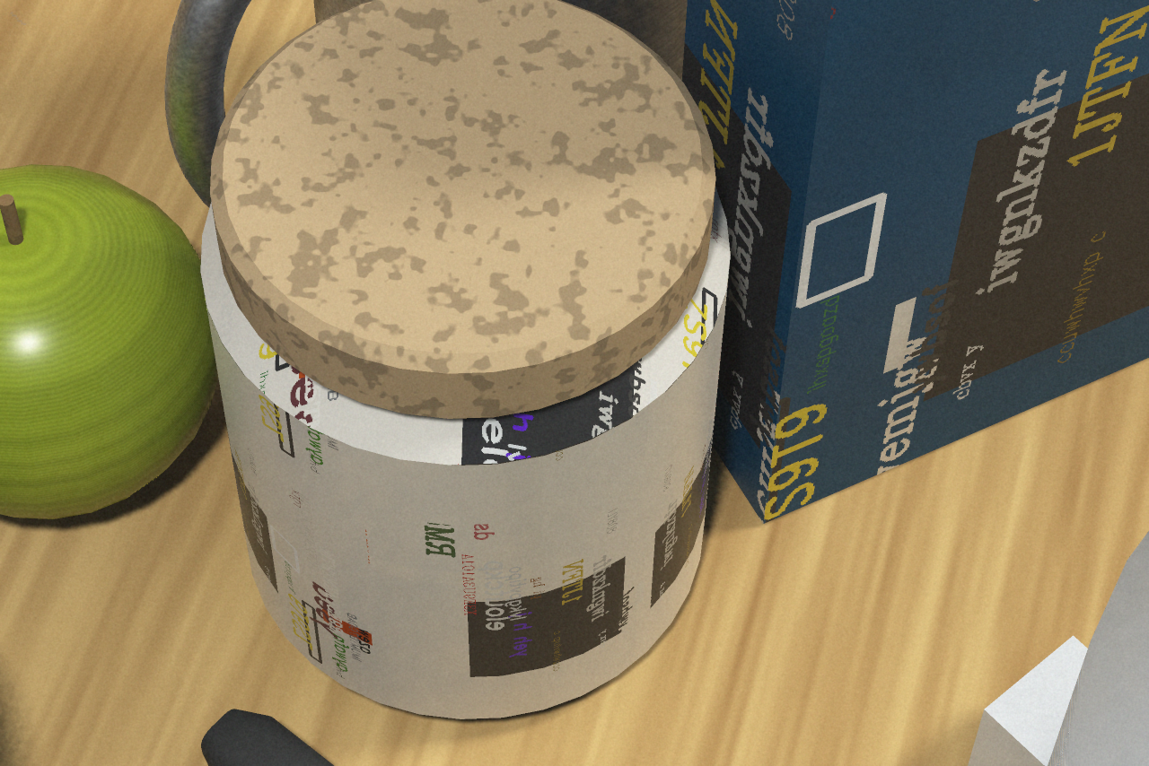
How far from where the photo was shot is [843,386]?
0.444 m

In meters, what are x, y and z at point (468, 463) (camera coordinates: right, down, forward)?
(-0.015, 0.012, 0.377)

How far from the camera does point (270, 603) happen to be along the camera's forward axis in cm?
44.6

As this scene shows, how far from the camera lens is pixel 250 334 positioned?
386mm

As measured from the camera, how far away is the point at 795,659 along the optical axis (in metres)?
0.454

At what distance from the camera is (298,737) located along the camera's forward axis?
0.433 meters

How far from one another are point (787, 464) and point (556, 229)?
96mm

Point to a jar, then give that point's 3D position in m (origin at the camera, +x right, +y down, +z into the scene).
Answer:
[468, 346], at (-0.015, -0.005, 0.365)

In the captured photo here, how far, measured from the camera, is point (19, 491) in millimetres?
439

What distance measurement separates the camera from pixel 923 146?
39.9 cm

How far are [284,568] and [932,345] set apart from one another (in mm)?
117

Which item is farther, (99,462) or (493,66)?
(99,462)

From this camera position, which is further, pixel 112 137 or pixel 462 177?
pixel 112 137

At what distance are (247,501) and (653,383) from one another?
7.9cm

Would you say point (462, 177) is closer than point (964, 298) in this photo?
Yes

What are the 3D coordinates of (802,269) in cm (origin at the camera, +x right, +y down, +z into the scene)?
(3.6, -1.8, 41.0)

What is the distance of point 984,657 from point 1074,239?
0.244ft

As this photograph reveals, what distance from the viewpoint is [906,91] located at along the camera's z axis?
0.386 meters
